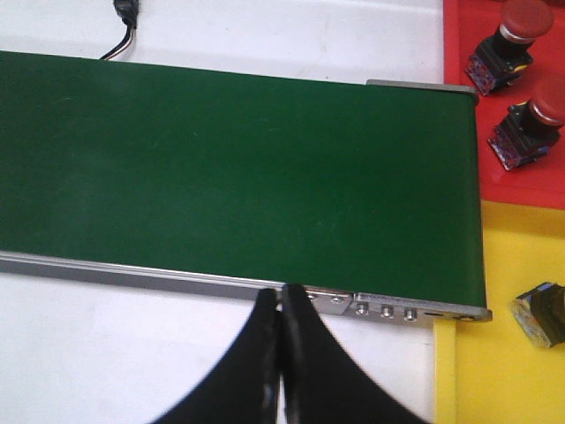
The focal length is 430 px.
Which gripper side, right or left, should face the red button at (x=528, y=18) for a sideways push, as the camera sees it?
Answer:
Right.
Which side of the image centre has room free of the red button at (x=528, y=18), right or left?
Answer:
Left.
